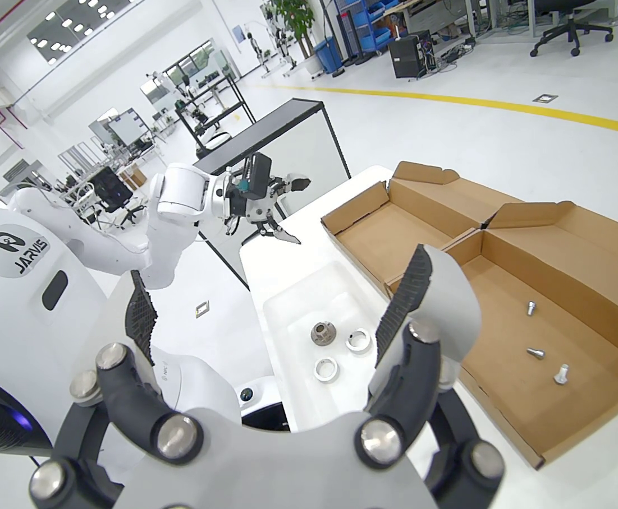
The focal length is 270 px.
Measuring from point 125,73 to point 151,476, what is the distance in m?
6.992

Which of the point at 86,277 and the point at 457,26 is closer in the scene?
the point at 86,277

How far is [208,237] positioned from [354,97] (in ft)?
11.933

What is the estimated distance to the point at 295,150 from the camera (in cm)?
111.8

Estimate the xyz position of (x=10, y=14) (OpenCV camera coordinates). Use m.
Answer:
(-5.264, -4.303, 3.720)

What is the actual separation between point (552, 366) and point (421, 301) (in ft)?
1.535

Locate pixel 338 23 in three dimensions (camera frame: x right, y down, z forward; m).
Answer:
(0.482, -3.809, 4.323)

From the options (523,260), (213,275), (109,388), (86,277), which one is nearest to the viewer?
(109,388)

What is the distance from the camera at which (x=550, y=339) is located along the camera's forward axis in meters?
0.420

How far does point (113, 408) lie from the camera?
0.203ft

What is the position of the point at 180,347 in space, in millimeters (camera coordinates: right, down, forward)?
(-915, 658, 1812)

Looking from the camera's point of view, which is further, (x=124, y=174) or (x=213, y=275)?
(x=124, y=174)

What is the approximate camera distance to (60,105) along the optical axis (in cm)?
475.8

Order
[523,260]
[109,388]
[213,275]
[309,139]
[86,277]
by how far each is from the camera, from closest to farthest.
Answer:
[109,388] < [86,277] < [523,260] < [309,139] < [213,275]

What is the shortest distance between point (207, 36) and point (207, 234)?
18.965 ft

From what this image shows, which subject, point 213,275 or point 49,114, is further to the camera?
point 49,114

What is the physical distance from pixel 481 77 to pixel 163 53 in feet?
18.010

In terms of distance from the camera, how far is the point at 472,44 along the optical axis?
3365 mm

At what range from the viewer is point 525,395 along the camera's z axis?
385mm

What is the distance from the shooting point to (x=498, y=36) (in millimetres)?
3203

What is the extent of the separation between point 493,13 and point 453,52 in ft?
2.579

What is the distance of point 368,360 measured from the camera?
0.515 meters

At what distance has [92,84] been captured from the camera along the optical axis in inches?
187.93
